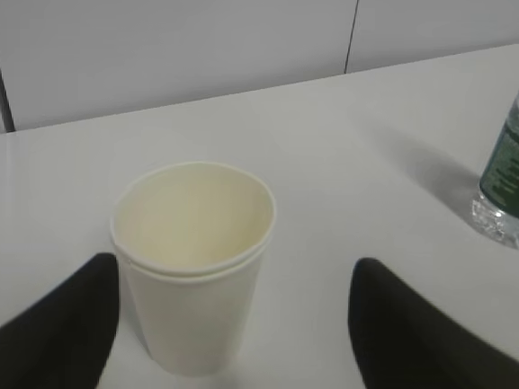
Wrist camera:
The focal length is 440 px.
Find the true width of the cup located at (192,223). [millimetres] 63 mm or so.
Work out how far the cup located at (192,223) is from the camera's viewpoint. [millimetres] Estimated at 229 mm.
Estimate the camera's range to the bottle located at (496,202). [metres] The depth is 0.300 m.
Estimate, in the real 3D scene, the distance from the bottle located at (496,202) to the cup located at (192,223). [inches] I get 8.3 in.
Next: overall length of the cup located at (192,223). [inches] Estimated 3.9 in.
